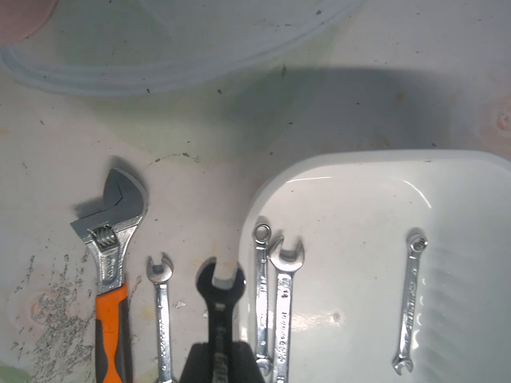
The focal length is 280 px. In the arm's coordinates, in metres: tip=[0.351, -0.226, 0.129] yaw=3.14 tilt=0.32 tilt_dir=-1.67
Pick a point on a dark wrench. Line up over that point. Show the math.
Dark wrench: at (220, 293)
Going straight down, the gripper lands at: (214, 234)
Error right in the picture: about 0.001 m
Error up in the picture: about 0.018 m (as if seen from straight overhead; perspective puts the point's pixel below the landing spot)
Picture right, in the arm's axes = (cos(yaw), sin(yaw)) = (cos(3.14), sin(3.14)) = (-1.000, 0.002)
Picture up, in the arm's axes = (-sin(yaw), cos(yaw)) = (-0.002, -1.000)
Move = error right * picture right + error up * picture up = 0.001 * (-1.000, 0.002) + 0.018 * (-0.002, -1.000) = (-0.001, -0.018) m
Target = tip + move = (0.351, -0.226) + (-0.001, -0.018) = (0.350, -0.244) m
Distance to move = sqrt((-0.001)^2 + (-0.018)^2) = 0.018 m
Lined up already (within 0.02 m)? 0.018 < 0.02, so yes
